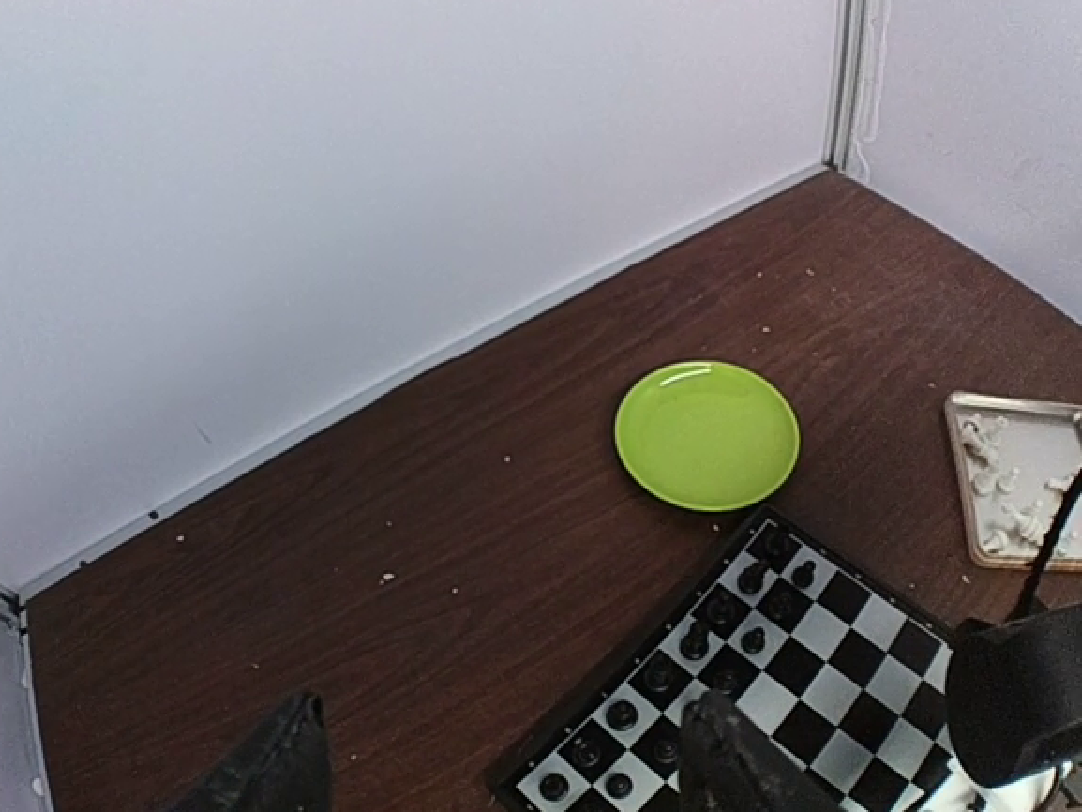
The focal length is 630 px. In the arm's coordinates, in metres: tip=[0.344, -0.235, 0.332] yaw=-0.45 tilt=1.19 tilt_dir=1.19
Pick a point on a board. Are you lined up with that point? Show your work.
Board: at (842, 685)
Going straight down, the gripper lands: below the image
Gap right in the image ≈ 0.169 m
Gap up in the image ≈ 0.076 m
Image right, in the arm's axes = (cos(yaw), sin(yaw)) = (cos(-0.45), sin(-0.45)) = (0.900, -0.435)
Image up, in the arm's axes = (-sin(yaw), cos(yaw)) = (0.435, 0.900)
Move = gap right × image right + gap up × image up = 0.169 × (0.900, -0.435) + 0.076 × (0.435, 0.900) = (0.185, -0.005) m
New position = tip + move = (0.344, -0.235) + (0.185, -0.005) = (0.529, -0.240) m
Length of the move = √(0.185² + (-0.005)²) = 0.185 m
Lined up (within 0.02 m)? 0.185 ≥ 0.02, so no
